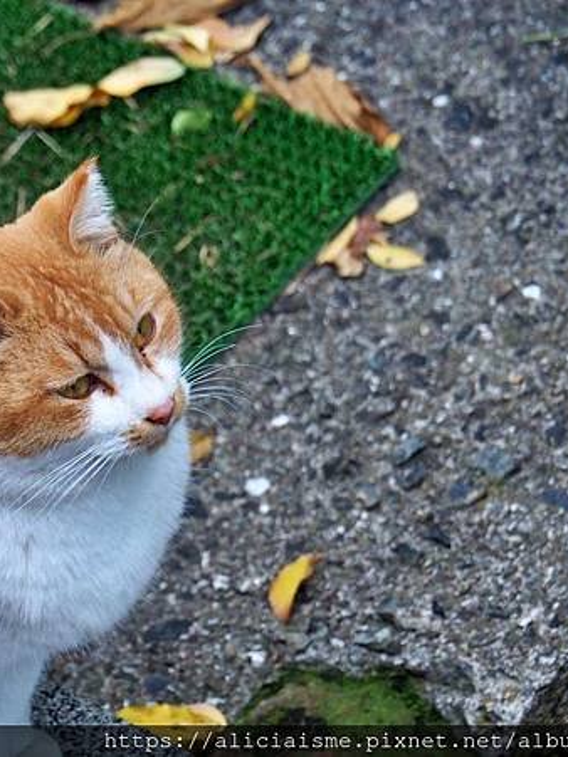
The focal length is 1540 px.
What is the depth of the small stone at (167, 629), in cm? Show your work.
Edges: (144, 632), (189, 628)
Physical size ≈ 8.2 cm
Size in pixels = √((189 - 144)² + (632 - 628)²) = 45 px
Distance = focal length × physical size / size in pixels = 1540 × 8.2 / 45 = 280.6 cm
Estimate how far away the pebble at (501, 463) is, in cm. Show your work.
Edges: (476, 463), (520, 463)
Physical size ≈ 8.3 cm
Size in pixels = 520 - 476 = 44 px
Distance = focal length × physical size / size in pixels = 1540 × 8.3 / 44 = 290.5 cm
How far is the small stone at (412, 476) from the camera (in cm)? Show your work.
Edges: (397, 476), (426, 476)
Physical size ≈ 5.4 cm
Size in pixels = 426 - 397 = 29 px
Distance = focal length × physical size / size in pixels = 1540 × 5.4 / 29 = 286.8 cm
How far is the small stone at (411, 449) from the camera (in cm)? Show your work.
Edges: (393, 462), (422, 438)
Physical size ≈ 7.4 cm
Size in pixels = √((422 - 393)² + (462 - 438)²) = 38 px
Distance = focal length × physical size / size in pixels = 1540 × 7.4 / 38 = 299.9 cm
